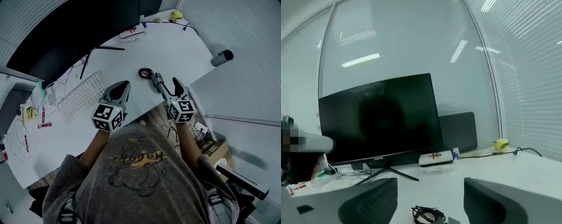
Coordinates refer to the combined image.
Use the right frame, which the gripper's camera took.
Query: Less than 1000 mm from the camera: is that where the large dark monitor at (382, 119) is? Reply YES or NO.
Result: YES
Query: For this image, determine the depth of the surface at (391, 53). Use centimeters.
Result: Approximately 66.3 cm.
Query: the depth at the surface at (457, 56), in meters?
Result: 0.671 m from the camera.
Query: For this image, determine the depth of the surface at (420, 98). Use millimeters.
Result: I'd estimate 491 mm.
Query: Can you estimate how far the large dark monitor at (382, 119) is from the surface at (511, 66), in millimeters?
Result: They're about 770 mm apart.
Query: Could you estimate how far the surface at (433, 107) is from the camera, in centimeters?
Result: 48.9 cm or so.
